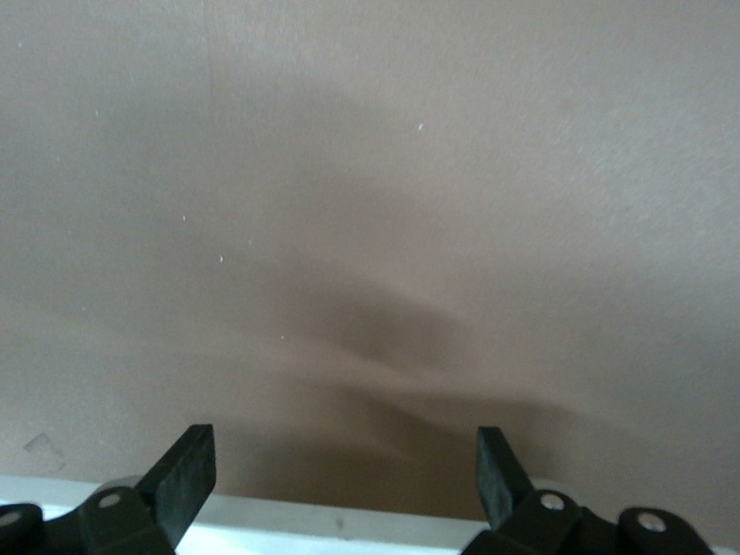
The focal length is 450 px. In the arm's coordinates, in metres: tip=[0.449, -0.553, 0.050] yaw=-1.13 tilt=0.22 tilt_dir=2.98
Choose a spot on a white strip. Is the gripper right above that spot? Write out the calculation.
White strip: pixel (347, 520)
Where the gripper would land: (367, 376)
Offset right in the image ≈ 0.002 m
Offset up in the image ≈ -0.019 m
Image right, in the arm's axes = (cos(yaw), sin(yaw)) = (cos(-1.13), sin(-1.13)) = (0.427, -0.904)
Image up, in the arm's axes = (-sin(yaw), cos(yaw)) = (0.904, 0.427)
Move = offset right × image right + offset up × image up = 0.002 × (0.427, -0.904) + (-0.019) × (0.904, 0.427) = (-0.016, -0.010) m
New position = tip + move = (0.449, -0.553) + (-0.016, -0.010) = (0.433, -0.563) m
Distance to move = √((-0.016)² + (-0.010)²) = 0.019 m
Lined up (within 0.02 m)? 0.019 < 0.02, so yes
